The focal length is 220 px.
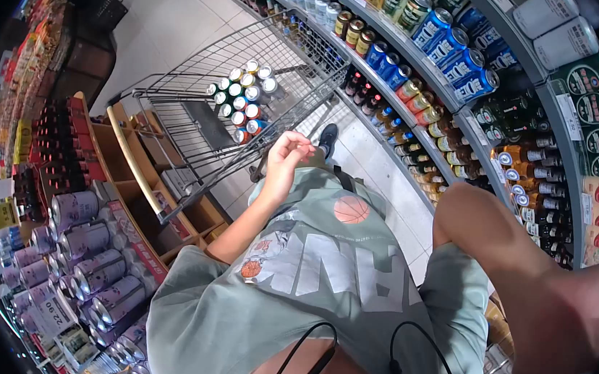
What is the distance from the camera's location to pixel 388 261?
275mm

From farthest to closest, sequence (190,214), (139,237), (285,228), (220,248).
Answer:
(190,214) > (139,237) > (220,248) > (285,228)

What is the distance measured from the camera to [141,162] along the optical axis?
3.398 ft

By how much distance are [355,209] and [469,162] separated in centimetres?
62.5

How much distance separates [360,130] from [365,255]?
4.061 ft

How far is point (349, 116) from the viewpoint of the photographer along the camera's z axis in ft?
4.586

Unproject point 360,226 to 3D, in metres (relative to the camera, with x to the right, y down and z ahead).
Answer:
(0.104, 0.068, 0.367)

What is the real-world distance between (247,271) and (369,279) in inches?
5.94

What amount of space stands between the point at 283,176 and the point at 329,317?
22.7cm

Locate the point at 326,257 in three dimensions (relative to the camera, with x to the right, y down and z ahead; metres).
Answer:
(0.035, 0.095, 0.288)

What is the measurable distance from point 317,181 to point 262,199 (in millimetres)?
219

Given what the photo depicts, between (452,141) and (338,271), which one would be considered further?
(452,141)

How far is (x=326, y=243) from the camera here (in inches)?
12.37

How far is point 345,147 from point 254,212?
114.6 cm

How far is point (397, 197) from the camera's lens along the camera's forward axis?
1416 mm

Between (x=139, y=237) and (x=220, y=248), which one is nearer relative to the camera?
(x=220, y=248)

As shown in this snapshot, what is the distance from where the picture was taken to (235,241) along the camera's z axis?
383mm

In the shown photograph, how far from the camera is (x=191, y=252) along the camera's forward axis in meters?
0.340

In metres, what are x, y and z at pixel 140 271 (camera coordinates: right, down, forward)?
(-0.600, 0.318, 0.629)

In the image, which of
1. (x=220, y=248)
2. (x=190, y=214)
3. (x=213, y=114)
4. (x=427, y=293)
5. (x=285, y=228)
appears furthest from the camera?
(x=190, y=214)

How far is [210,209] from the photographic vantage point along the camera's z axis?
4.828 feet

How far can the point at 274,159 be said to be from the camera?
1.203 feet

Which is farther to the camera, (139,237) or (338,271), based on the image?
(139,237)
